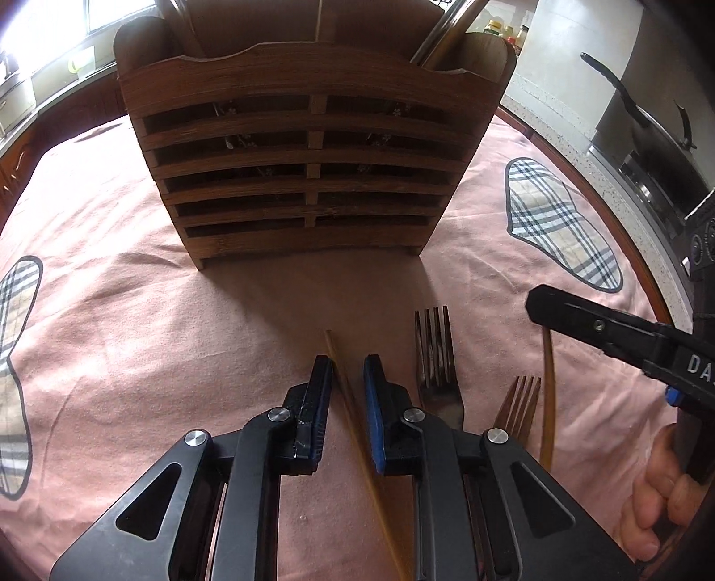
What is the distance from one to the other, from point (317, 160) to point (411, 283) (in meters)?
0.088

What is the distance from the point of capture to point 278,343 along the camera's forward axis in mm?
128

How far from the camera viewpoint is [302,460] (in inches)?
2.56

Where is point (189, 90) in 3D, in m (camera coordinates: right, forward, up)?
(-0.052, 0.063, 0.068)

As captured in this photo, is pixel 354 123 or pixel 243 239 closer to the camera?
pixel 354 123

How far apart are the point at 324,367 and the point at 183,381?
68mm

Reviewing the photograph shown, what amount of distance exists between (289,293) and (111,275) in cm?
12.0

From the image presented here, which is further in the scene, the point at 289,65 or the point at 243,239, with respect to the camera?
the point at 243,239

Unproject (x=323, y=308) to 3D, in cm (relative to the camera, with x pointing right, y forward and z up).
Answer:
(-1.1, 14.1, -0.8)

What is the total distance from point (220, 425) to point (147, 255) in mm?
112

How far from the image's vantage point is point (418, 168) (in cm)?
11.7

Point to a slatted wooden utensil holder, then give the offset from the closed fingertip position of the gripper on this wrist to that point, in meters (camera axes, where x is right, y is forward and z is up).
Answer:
[309, 152], offset (-0.013, -0.033, 0.090)

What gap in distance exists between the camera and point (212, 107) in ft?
0.235

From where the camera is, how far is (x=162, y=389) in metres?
0.105

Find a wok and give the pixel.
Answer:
(648, 134)

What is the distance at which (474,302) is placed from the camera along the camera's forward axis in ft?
0.514

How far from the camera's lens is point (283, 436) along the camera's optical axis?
7.3 cm

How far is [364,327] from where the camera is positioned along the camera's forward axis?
0.455ft
